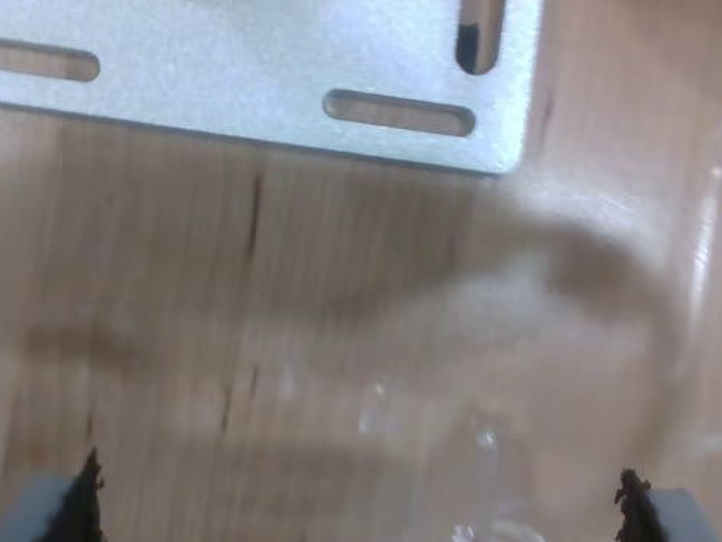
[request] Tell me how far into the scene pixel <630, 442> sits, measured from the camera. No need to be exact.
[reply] 199 millimeters.
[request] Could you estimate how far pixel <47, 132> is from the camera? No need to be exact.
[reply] 192 millimeters.
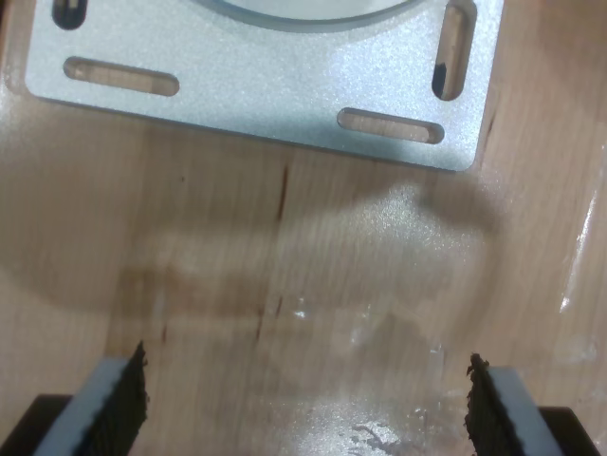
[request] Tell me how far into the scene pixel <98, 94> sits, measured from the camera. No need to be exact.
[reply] 162 millimeters.
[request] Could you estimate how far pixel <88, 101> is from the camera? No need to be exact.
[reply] 162 millimeters.
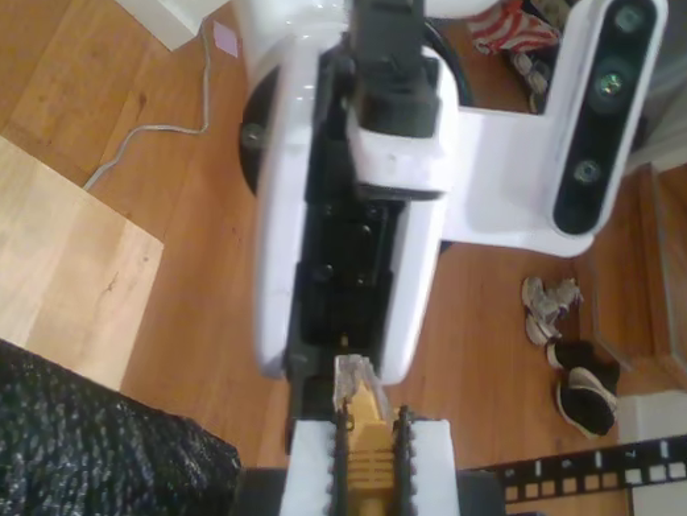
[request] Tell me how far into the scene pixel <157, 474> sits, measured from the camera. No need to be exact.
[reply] 569 millimeters.
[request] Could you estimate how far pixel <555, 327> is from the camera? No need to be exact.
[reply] 3189 millimeters.
